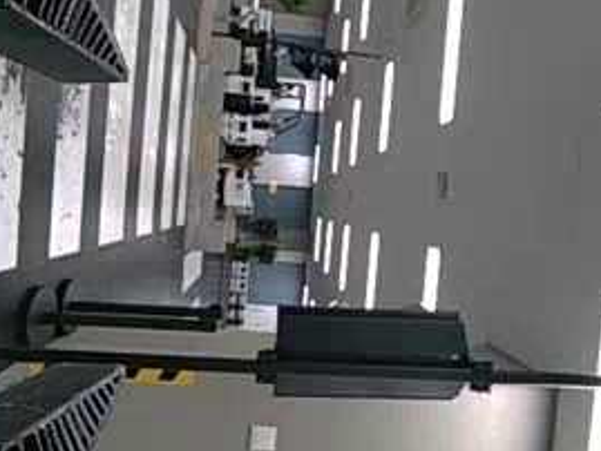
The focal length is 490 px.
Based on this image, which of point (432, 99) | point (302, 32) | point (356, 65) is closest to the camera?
point (432, 99)

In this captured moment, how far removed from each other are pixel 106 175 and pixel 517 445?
280.2cm

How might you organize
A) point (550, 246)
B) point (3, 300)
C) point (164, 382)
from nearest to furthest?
1. point (3, 300)
2. point (164, 382)
3. point (550, 246)

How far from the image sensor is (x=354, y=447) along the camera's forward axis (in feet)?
7.751

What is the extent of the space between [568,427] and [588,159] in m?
1.314

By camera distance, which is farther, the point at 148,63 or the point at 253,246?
the point at 253,246

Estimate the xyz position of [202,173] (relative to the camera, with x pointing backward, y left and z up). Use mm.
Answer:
(-6297, 1277, 684)

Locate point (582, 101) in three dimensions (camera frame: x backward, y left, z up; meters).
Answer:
(-2.419, -1.427, 0.630)

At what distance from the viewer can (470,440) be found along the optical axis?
7.892 ft

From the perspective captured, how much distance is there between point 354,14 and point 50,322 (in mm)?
7113

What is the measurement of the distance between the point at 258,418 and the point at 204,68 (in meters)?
5.020

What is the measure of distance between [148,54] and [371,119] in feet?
12.191

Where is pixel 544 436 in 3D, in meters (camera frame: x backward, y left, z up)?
(-2.434, -1.237, -1.075)

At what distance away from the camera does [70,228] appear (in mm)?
2553

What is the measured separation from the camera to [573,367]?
234.6cm

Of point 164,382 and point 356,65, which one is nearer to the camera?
point 164,382

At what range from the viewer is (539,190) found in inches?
107.73

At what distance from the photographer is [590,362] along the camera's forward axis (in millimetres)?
2218

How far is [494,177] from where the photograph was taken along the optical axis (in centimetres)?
328.7

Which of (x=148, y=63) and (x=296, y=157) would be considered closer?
(x=148, y=63)

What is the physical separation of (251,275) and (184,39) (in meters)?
5.146

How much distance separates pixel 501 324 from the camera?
3068 millimetres

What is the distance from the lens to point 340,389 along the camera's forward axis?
5.631 feet
